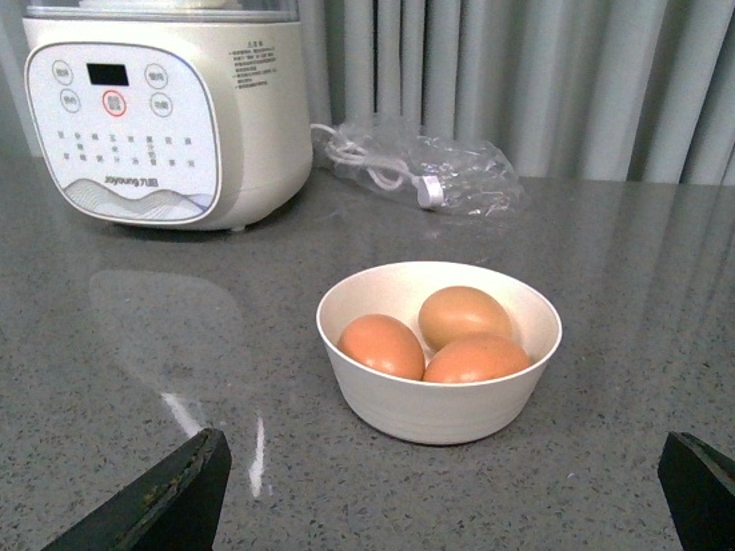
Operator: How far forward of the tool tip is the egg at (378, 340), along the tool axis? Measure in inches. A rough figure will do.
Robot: 5in
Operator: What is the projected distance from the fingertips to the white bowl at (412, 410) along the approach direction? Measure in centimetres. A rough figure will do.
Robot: 10cm
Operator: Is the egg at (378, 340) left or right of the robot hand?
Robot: Left
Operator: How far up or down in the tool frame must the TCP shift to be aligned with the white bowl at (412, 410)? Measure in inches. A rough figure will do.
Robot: Down by 3in
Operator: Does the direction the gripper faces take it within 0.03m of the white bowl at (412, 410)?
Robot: No
